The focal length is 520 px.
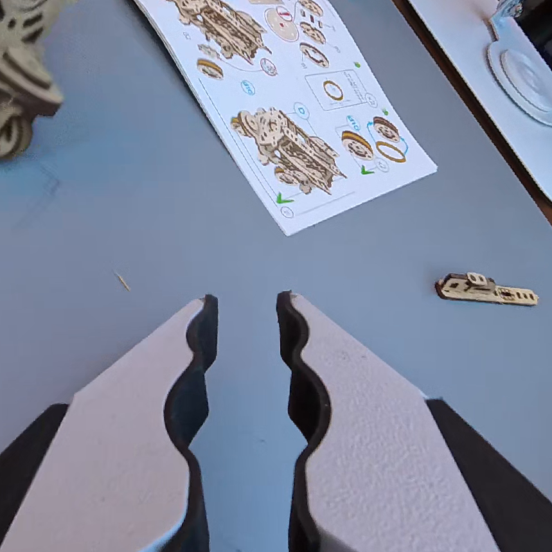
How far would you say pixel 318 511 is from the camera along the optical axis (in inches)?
2.77

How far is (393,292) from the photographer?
0.829ft

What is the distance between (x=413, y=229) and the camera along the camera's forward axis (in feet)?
0.943

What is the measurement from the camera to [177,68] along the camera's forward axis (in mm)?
254

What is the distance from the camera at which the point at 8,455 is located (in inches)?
3.10

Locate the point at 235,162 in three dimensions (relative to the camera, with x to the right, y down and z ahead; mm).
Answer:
(-19, -48, 241)

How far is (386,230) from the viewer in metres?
0.274

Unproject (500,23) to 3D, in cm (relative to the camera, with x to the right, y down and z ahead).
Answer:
(19.2, -21.1, 49.1)

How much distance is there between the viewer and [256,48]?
285mm

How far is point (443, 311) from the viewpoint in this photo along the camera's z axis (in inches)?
10.44

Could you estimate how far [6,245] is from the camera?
0.542 feet
